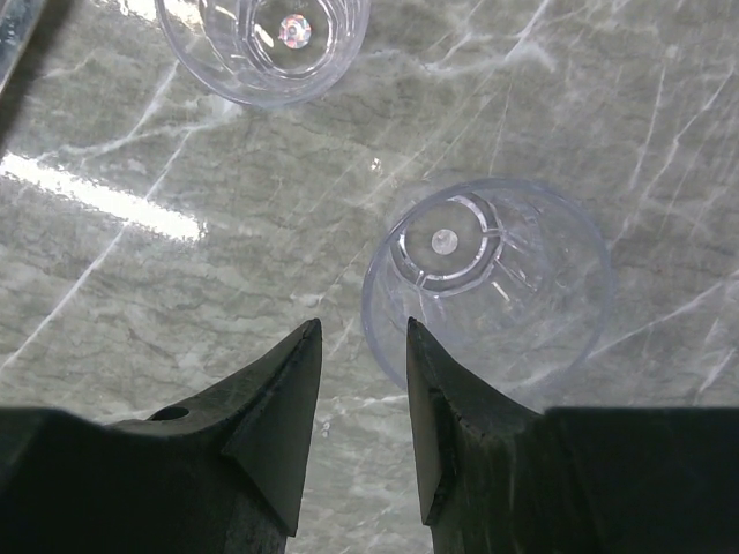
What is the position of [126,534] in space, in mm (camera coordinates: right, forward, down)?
(-25, 44, 26)

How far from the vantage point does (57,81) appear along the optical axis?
0.662 feet

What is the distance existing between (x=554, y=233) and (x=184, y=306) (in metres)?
0.199

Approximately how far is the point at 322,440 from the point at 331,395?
3.3 centimetres

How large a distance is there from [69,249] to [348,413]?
172mm

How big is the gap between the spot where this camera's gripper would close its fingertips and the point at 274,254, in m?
0.101

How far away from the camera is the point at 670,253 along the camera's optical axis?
0.242 m

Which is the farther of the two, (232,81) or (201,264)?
(201,264)

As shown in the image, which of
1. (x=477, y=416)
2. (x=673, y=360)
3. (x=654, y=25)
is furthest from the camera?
(x=673, y=360)

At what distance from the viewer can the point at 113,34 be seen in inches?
7.73

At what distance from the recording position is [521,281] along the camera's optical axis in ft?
0.800

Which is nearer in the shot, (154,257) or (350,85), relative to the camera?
(350,85)

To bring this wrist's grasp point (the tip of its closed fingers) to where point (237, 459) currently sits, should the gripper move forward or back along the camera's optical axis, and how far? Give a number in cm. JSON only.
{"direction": "back", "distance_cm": 8.4}

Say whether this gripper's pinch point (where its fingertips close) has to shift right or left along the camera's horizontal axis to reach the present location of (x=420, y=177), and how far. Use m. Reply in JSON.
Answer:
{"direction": "right", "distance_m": 0.026}

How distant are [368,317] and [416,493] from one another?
12.9 cm

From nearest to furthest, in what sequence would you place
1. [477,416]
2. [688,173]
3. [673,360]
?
1. [477,416]
2. [688,173]
3. [673,360]

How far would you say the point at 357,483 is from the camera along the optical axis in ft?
0.940

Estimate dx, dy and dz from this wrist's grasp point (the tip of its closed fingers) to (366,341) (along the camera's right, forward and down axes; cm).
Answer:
(-0.1, 10.3, 1.8)

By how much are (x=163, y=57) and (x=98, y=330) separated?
14.6cm

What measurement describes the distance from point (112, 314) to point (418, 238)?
0.550 ft

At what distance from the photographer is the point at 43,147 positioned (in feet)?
0.692

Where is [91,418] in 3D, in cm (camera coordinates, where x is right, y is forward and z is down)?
(-16.7, 26.3, 8.4)

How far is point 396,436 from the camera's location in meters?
0.275

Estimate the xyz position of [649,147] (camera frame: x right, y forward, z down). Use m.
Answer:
(0.134, 0.223, -0.063)

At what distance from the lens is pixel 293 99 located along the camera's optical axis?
0.209 meters

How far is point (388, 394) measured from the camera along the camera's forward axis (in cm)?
26.5

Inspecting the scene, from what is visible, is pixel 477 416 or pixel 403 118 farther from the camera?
pixel 403 118
